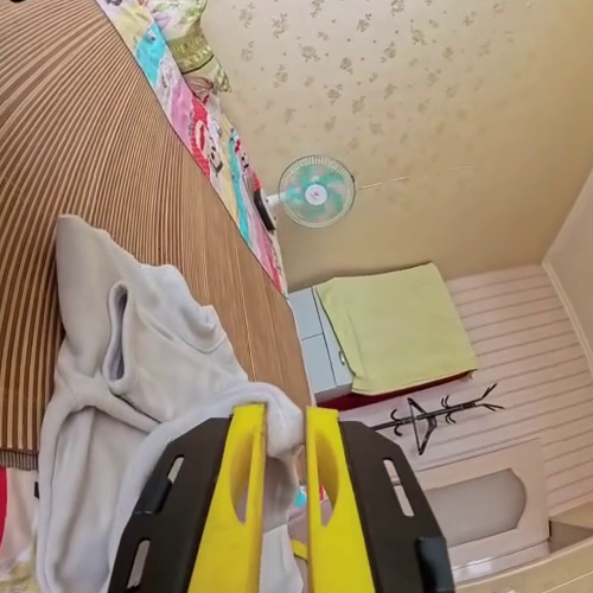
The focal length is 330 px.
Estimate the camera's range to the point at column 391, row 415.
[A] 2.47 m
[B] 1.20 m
A

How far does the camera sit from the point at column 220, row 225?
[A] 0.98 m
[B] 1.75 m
A

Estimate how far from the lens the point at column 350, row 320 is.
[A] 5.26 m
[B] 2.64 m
B

